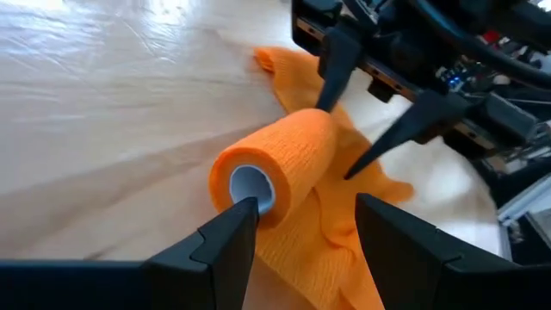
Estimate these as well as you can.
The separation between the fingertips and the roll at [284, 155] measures 2 centimeters.
